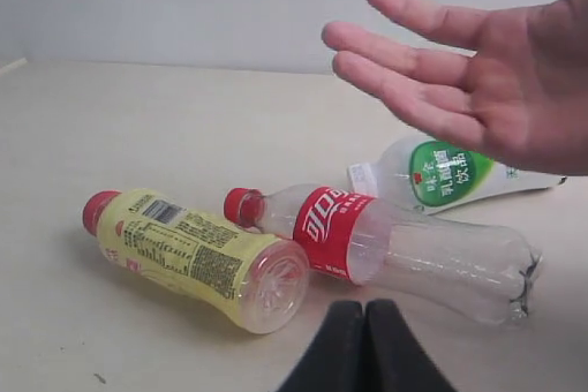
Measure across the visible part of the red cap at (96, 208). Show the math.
Actual size ≈ 3.4 cm
Edges: (85, 228), (107, 191)
Size in the image = √((107 - 85)² + (228 - 191)²) = 43 px
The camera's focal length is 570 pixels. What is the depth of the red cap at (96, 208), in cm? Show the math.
Depth = focal length × actual size / size in the image = 570 × 3.4 / 43 = 45.1 cm
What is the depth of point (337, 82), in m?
0.73
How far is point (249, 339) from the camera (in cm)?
38.5
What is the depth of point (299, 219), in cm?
39.8
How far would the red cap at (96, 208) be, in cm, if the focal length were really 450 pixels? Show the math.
Depth = focal length × actual size / size in the image = 450 × 3.4 / 43 = 35.6 cm
